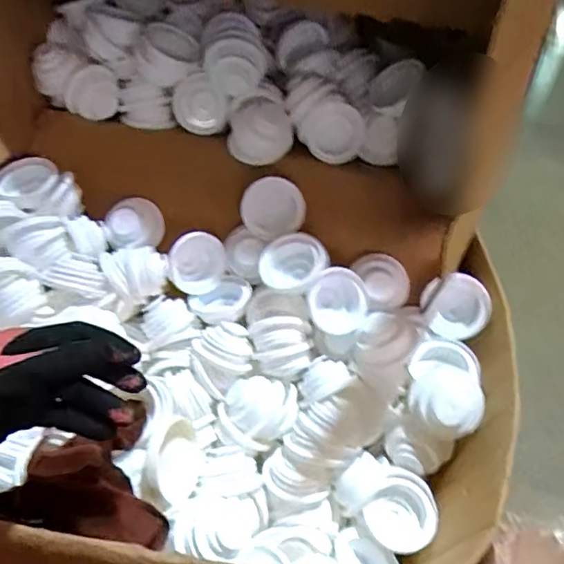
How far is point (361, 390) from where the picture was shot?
0.588 meters

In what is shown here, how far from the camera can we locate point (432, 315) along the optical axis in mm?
626

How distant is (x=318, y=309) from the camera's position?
0.620 metres

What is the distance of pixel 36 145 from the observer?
2.224ft

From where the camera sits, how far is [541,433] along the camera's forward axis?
1377 millimetres

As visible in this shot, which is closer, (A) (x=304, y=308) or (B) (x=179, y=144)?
(A) (x=304, y=308)

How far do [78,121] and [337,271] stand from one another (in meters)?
0.363

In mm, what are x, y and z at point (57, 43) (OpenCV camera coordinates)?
(-265, -280, 633)

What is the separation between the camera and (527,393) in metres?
1.383

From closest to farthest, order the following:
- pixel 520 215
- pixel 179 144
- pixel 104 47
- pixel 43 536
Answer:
1. pixel 43 536
2. pixel 104 47
3. pixel 179 144
4. pixel 520 215

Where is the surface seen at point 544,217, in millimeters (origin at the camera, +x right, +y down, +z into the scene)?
(649, -160, 1329)

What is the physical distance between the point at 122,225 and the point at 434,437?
0.411m

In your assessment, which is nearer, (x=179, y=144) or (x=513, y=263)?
(x=179, y=144)

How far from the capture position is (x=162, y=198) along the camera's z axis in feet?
2.531

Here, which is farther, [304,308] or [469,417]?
[304,308]

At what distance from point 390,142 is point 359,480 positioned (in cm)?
40.6

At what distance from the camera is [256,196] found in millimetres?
622

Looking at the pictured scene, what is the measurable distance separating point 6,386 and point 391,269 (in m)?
0.434

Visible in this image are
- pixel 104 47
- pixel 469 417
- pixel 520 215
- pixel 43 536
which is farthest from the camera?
pixel 520 215

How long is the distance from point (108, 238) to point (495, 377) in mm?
453

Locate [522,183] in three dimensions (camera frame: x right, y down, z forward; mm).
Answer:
(585, -240, 1308)

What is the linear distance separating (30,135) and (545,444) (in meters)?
1.357

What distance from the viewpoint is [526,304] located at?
1366mm
